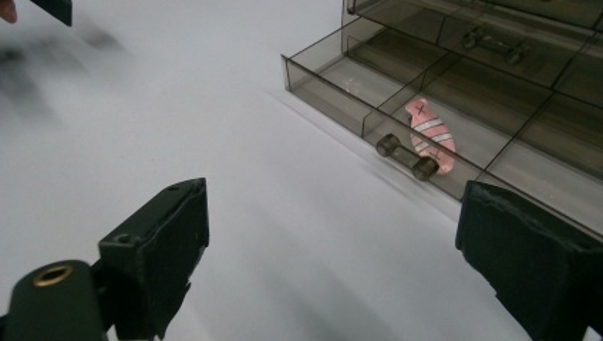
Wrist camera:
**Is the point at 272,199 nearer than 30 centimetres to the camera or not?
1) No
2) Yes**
2

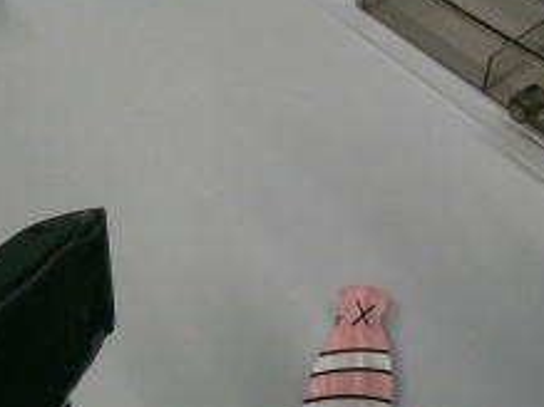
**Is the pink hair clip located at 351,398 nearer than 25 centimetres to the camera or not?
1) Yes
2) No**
1

